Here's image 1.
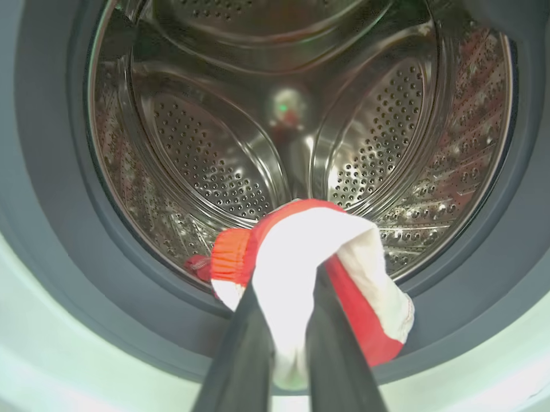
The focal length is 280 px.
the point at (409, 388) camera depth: 0.206 meters
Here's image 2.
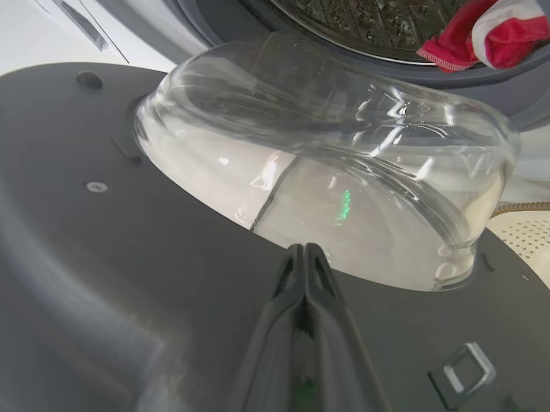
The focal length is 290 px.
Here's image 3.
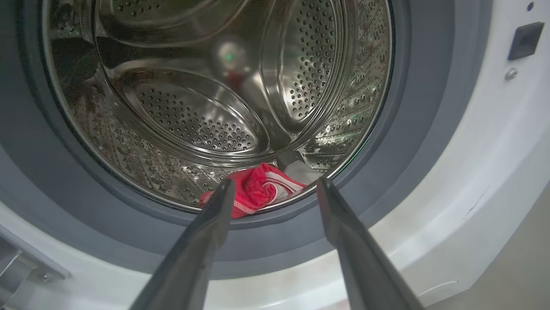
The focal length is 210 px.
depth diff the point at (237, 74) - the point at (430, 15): 0.320 meters
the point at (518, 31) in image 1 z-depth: 0.126 meters
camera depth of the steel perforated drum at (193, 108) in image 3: 0.454 meters
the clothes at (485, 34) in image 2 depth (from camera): 0.241 meters
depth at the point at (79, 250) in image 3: 0.155 meters
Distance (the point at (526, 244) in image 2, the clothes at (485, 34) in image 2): 0.370 meters
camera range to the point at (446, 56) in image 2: 0.286 meters
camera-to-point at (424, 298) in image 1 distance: 0.203 meters
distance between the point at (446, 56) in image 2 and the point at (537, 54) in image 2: 0.078 meters
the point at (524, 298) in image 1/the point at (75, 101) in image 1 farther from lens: the point at (75, 101) in image 1
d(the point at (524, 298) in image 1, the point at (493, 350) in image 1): 0.059 meters
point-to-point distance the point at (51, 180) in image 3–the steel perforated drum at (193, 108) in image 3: 0.335 meters
